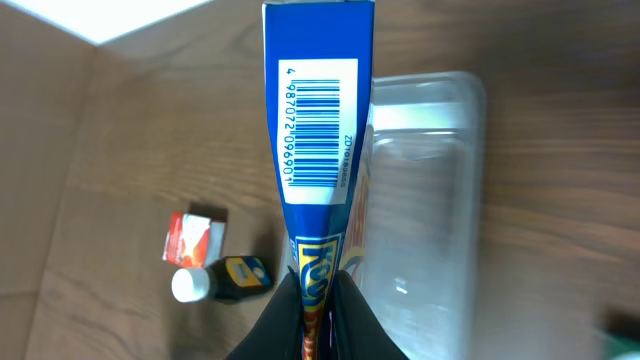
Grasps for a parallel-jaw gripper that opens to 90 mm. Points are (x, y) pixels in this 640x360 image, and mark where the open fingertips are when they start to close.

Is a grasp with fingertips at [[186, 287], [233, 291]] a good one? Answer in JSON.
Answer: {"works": true}

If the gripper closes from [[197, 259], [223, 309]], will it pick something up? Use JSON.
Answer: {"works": true}

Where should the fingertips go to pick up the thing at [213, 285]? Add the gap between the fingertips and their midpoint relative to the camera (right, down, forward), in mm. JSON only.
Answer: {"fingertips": [[202, 262], [217, 303]], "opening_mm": 45, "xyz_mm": [-106, 103, 319]}

